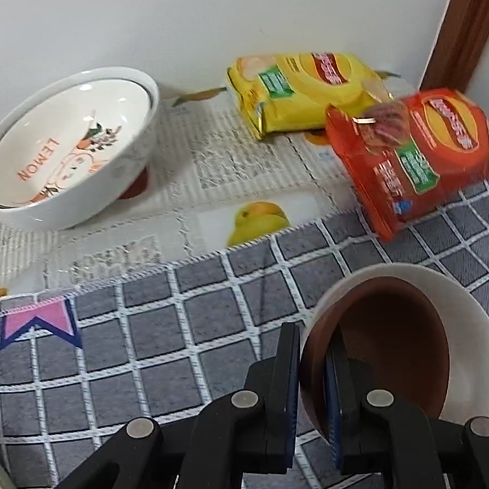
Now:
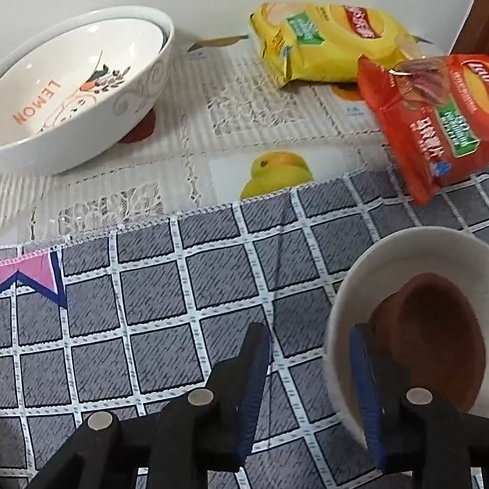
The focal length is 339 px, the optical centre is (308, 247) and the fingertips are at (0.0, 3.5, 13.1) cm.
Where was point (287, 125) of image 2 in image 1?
[265, 175]
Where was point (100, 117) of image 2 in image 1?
[100, 180]
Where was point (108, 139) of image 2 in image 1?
[108, 197]
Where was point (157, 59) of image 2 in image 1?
[145, 125]
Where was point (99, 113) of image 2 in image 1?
[99, 177]
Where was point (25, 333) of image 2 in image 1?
[45, 370]
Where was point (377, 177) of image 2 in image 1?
[347, 218]
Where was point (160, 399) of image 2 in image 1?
[169, 421]
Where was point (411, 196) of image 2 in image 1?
[378, 233]
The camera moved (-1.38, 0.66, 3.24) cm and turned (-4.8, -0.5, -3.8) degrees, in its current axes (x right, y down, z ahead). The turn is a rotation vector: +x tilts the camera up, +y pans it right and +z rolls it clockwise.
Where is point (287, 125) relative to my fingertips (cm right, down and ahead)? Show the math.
In image 1: (265, 175)
Lens distortion: too large to triangulate
Depth by eye: about 26.2 cm
Right of the camera: about -1.7 cm
Down from the camera: about -10.0 cm
Offset = (right, down, depth) - fingertips = (-1.7, -10.0, 26.2) - (0.0, 3.5, 13.1) = (-1.7, -13.5, 13.1) cm
Is that point where the fingertips would close? no
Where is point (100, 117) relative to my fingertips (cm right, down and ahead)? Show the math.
In image 1: (100, 180)
Lens distortion: too large to triangulate
Depth by eye: about 16.7 cm
Right of the camera: about -12.8 cm
Down from the camera: about -8.0 cm
Offset = (right, down, depth) - fingertips = (-12.8, -8.0, 16.7) - (0.0, 3.5, 13.1) = (-12.8, -11.5, 3.6) cm
Is that point where the fingertips would close? no
